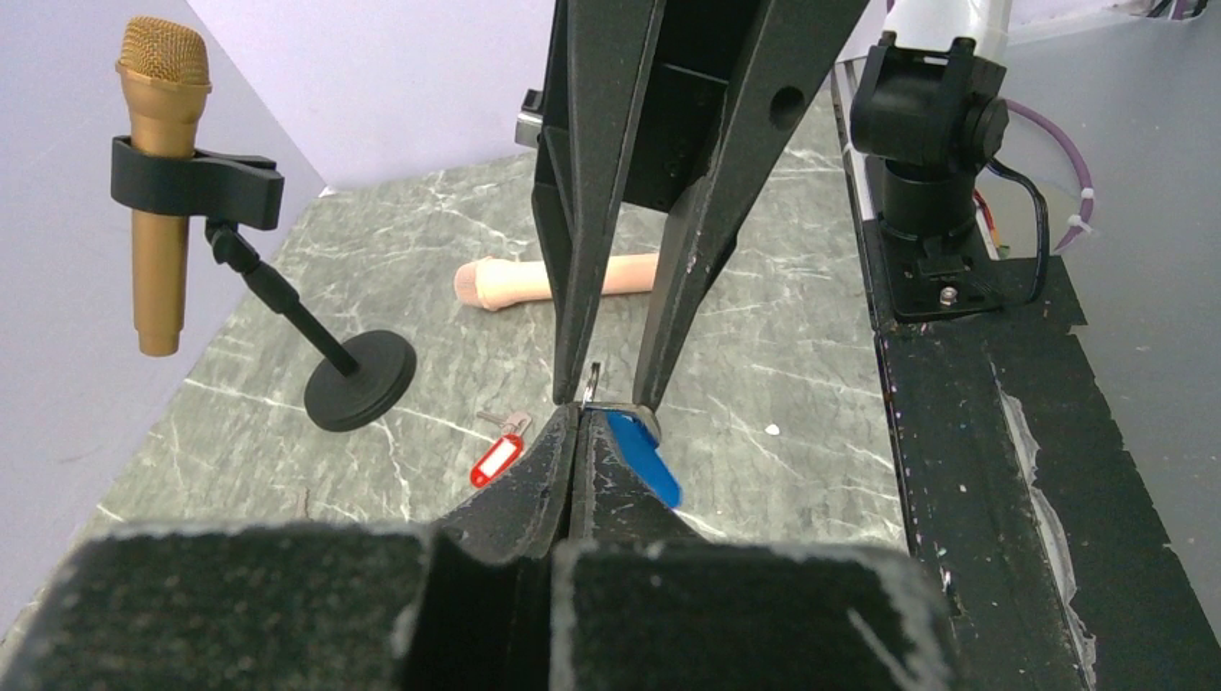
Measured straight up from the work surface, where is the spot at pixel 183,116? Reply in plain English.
Its height is 26.3 cm.
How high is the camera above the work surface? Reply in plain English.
It's 36.7 cm up.
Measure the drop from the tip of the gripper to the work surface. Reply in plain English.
I'd estimate 25.1 cm.
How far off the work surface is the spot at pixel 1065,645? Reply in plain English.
It's 0.0 cm up.
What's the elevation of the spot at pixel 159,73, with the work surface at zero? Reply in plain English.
It's 29.0 cm up.
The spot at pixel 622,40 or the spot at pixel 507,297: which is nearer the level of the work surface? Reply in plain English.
The spot at pixel 507,297 is lower.
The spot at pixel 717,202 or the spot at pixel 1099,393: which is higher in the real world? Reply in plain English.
It's the spot at pixel 717,202.
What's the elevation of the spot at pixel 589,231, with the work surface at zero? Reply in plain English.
Its height is 28.2 cm.
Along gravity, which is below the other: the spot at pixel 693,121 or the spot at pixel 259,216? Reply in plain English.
It's the spot at pixel 259,216.
